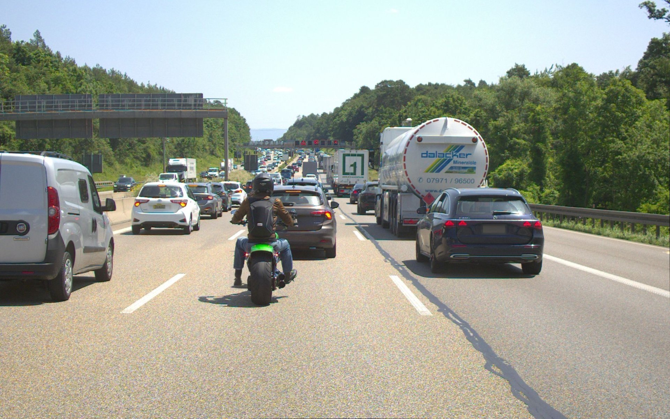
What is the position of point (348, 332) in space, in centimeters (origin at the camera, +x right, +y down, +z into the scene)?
(16, 131, 1245)

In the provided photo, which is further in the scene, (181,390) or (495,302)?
(495,302)

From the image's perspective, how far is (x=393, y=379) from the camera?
941 cm

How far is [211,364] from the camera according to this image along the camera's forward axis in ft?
33.3

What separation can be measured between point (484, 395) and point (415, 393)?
19.8 inches

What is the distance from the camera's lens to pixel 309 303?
15.3 m

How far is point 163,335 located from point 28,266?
3.19m

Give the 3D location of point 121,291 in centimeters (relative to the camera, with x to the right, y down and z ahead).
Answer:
(-295, 119, 1669)

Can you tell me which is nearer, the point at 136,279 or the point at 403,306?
the point at 403,306

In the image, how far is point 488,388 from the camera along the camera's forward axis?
8.95 m

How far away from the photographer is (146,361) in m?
10.2

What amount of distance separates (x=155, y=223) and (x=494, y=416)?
26706 millimetres

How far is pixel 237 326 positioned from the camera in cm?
1281

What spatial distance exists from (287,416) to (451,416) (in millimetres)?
1089

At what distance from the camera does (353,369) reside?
982 centimetres

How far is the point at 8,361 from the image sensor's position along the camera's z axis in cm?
1026

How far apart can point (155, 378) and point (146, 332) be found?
2.86 metres

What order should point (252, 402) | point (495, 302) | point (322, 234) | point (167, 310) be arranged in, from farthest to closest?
point (322, 234) > point (495, 302) > point (167, 310) > point (252, 402)

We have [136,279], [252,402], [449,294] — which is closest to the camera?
[252,402]

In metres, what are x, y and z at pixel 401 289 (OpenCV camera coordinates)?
(1.00, 1.22, 17.40)

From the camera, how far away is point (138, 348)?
10981 millimetres

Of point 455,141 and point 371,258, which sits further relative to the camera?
point 455,141

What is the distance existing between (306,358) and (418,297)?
583 cm
